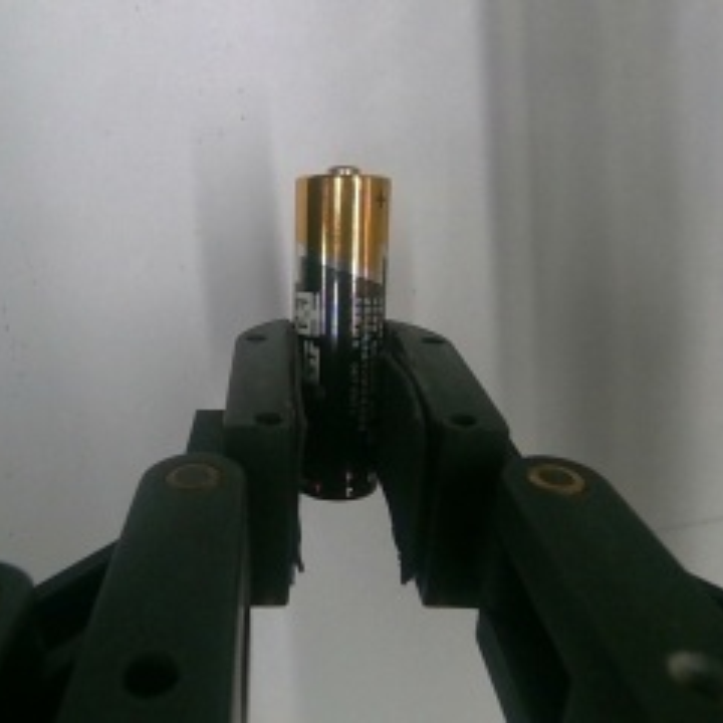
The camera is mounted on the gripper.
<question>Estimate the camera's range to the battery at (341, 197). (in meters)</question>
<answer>Approx. 0.087m.</answer>
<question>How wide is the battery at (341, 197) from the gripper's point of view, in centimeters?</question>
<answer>Approx. 1.2cm.</answer>
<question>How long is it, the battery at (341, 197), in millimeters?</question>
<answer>Approx. 47mm.</answer>
